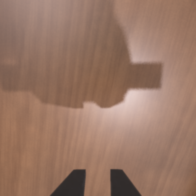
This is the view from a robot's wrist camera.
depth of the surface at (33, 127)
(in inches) approximately 6.5in
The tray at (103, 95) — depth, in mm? approximately 153mm
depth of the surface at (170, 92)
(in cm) approximately 15.1cm
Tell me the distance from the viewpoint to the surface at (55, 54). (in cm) approximately 14.3cm
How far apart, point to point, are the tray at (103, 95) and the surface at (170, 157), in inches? approximately 3.2in
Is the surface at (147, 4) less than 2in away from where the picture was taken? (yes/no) no
